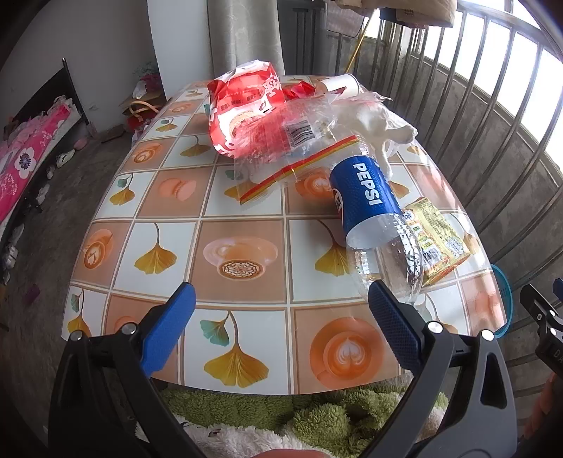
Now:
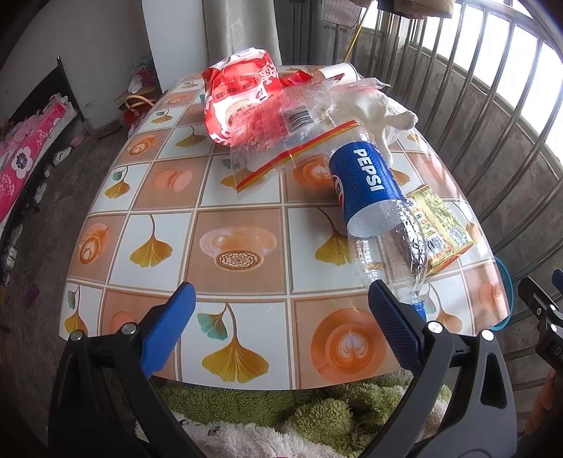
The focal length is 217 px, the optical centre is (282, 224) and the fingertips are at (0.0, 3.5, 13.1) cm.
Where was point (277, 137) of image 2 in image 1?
[280, 151]
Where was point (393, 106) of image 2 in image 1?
[393, 119]
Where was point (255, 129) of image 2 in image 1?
[259, 142]
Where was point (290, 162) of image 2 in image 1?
[292, 176]
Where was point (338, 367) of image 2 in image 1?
[336, 373]
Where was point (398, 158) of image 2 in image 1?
[397, 170]
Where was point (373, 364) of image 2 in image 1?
[370, 371]
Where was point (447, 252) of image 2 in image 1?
[443, 263]
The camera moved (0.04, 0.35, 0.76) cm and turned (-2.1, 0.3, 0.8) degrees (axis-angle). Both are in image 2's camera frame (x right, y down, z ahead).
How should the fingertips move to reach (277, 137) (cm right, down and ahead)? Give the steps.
In image 1: (280, 151)
Lens distortion: small
Without the rotation = (280, 151) rotated by (2.1, -0.3, -0.8) degrees = (278, 142)
Parallax in y = 142 - 137 = 5 px, too small to triangulate
Estimated depth ≈ 18.9 cm
Right of the camera ≈ -0.4 cm
Down from the camera ≈ -8.0 cm
Offset = (right, down, depth) - fingertips = (-0.4, -8.0, 18.9) - (0.0, 3.5, 13.1) = (-0.4, -11.5, 5.8) cm
Between the fingers? no
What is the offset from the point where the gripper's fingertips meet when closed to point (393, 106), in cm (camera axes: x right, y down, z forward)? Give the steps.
In image 1: (393, 119)
Lens distortion: too large to triangulate
Estimated depth ≈ 22.5 cm
Right of the camera ≈ 14.5 cm
Down from the camera ≈ -15.4 cm
Offset = (right, down, depth) - fingertips = (14.5, -15.4, 22.5) - (0.0, 3.5, 13.1) = (14.5, -18.9, 9.4) cm
Between the fingers? no
